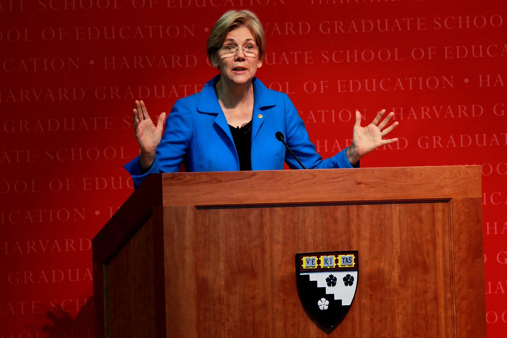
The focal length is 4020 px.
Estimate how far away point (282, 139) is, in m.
11.328
